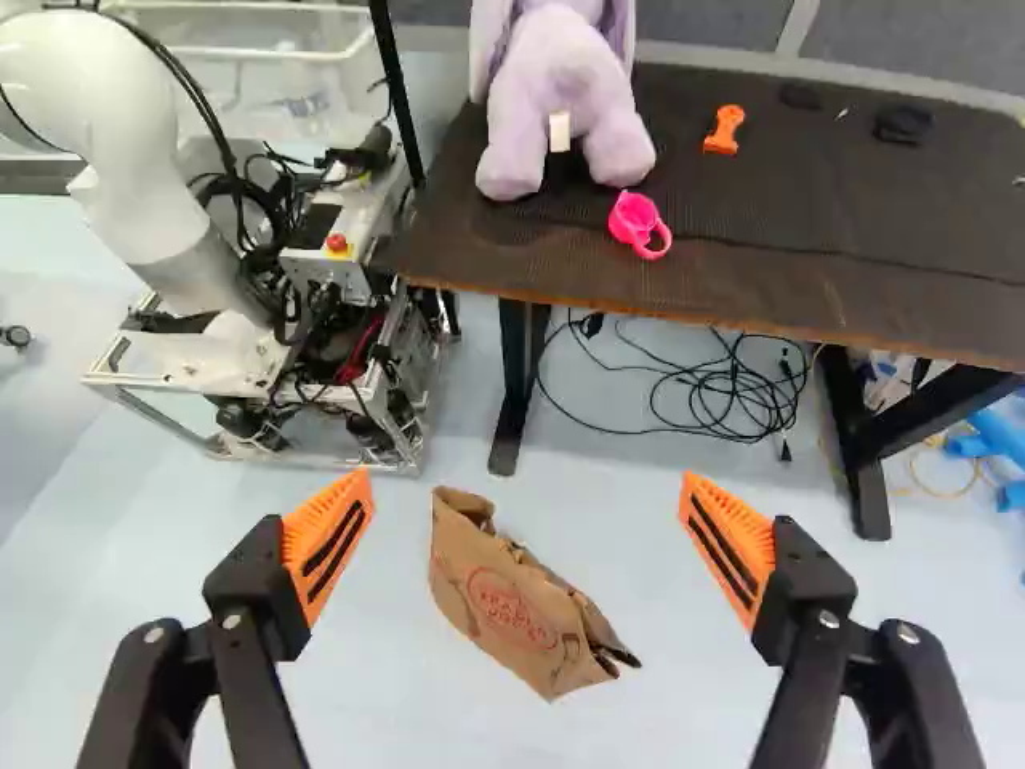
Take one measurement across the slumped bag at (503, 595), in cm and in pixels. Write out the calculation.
True size ~ 33.5 cm
Opposite edges: (431, 525), (594, 683)
Apparent size = sqrt((594 - 431)**2 + (683 - 525)**2) = 227 px
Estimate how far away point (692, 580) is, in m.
0.842
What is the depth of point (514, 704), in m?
0.729
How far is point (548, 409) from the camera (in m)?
1.058
